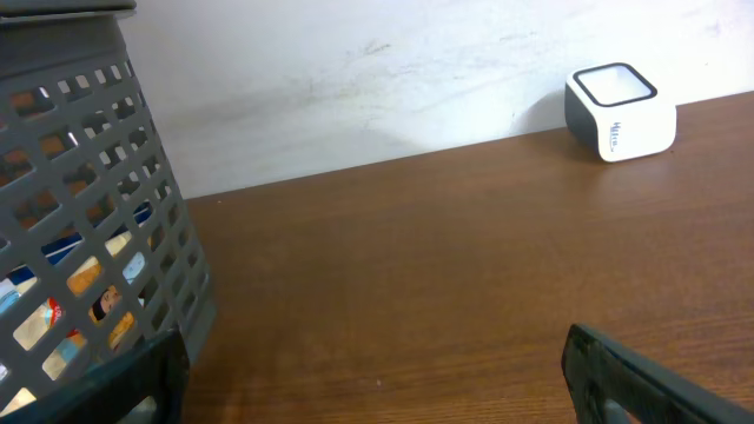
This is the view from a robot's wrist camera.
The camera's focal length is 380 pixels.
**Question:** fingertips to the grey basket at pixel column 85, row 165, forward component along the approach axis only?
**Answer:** Around 15.0 centimeters to go.

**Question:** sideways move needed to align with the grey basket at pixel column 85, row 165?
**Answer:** Maybe 18.0 centimeters to the left.

